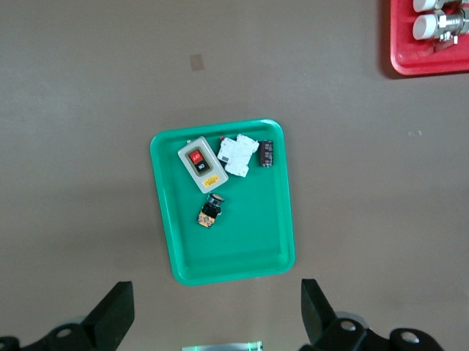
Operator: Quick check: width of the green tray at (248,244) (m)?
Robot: 0.263 meters
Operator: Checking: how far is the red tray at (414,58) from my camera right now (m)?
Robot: 0.570 meters
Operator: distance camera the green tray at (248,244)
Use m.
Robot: 0.625 meters
